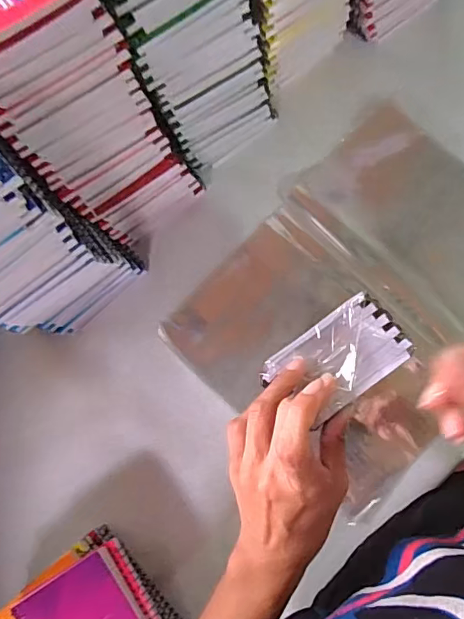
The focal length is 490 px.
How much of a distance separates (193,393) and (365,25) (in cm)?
37.7

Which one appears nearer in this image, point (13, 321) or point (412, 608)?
point (412, 608)

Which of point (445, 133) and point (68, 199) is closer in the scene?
point (68, 199)

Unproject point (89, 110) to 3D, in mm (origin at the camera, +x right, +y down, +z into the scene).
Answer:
(-83, -123, 356)

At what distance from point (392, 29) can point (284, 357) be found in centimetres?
37.4

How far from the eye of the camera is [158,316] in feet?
1.568

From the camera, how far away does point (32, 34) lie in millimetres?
306

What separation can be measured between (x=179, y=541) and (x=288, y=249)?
0.280m

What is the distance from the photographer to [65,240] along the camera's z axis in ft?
1.204

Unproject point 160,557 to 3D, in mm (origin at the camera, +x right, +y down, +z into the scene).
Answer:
(-57, 218, 426)

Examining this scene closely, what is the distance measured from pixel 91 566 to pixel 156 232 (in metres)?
0.291

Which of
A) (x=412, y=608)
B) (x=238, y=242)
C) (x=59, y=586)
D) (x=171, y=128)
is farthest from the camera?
(x=238, y=242)

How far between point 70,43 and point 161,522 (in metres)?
0.355

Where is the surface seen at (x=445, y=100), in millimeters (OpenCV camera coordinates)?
(213, -202, 470)

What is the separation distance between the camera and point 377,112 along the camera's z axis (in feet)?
1.605

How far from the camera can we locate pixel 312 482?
0.260 meters

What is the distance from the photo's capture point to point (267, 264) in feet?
1.558

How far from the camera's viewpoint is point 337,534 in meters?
0.398

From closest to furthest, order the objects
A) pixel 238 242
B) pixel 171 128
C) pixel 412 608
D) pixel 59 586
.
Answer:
1. pixel 412 608
2. pixel 59 586
3. pixel 171 128
4. pixel 238 242

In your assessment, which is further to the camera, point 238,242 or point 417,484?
point 238,242

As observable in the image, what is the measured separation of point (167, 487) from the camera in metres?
0.441

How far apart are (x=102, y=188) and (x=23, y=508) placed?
11.08 inches

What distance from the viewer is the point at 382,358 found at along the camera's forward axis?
30.9 centimetres
